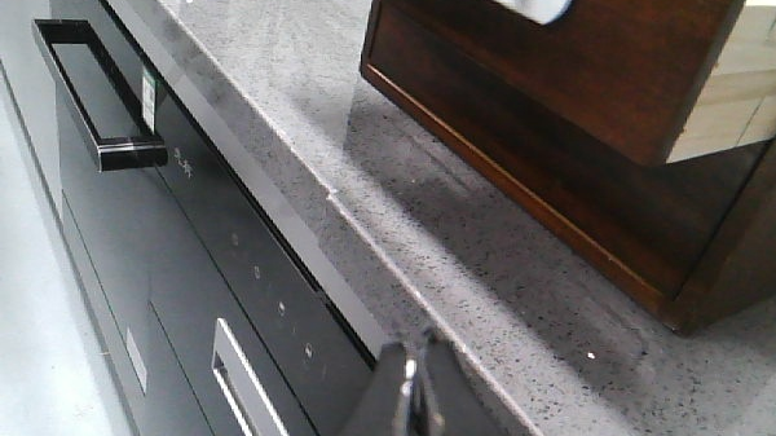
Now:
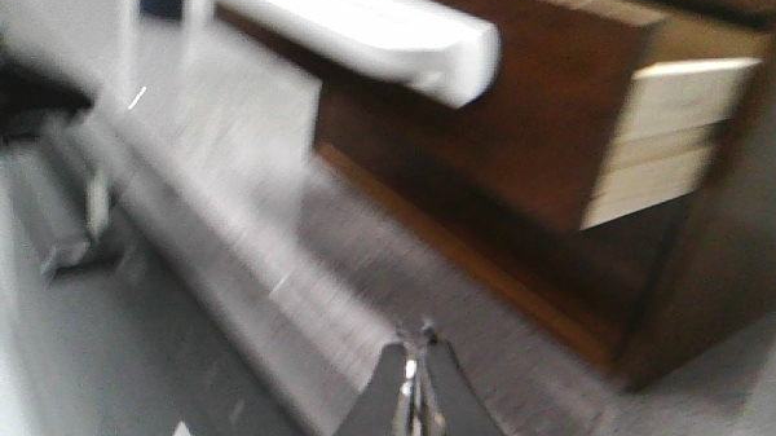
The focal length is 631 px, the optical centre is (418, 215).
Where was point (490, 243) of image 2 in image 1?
[544, 176]
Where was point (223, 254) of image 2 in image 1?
[270, 169]
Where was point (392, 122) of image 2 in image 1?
[459, 40]
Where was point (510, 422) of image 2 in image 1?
[556, 354]
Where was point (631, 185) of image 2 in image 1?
[716, 121]
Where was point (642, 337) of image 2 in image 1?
[698, 280]
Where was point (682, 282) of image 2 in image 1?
[748, 228]
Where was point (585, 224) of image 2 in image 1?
[664, 159]
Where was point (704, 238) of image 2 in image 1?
out of view
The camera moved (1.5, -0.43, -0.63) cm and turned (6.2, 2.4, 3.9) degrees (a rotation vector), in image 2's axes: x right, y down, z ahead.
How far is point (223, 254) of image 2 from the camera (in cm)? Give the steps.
Same point in image 1: (270, 169)
Lens distortion: small
Corrected for the turn = (270, 169) rotated by (-6.2, -2.4, -3.9) degrees = (242, 248)
Shift in x = 242 - 223 = 19 px
Pixels from centre = 242 - 418 = -176 px
Depth = (focal length · move right - pixels from centre · move ahead) / shift = (631 · 1.5 - (-176) · (-0.63)) / 19 = (946.5 - 110.88) / 19 = 835.62 / 19 = 44.0 cm
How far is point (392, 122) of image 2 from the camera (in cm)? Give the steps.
Same point in image 1: (459, 40)
Lens distortion: small
Corrected for the turn = (459, 40) rotated by (-6.2, -2.4, -3.9) degrees = (422, 110)
Shift in x = 422 - 392 = 30 px
Pixels from centre = 422 - 418 = 4 px
Depth = (focal length · move right - pixels from centre · move ahead) / shift = (631 · 1.5 - 4 · (-0.63)) / 30 = (946.5 - (-2.52)) / 30 = 949.02 / 30 = 31.6 cm
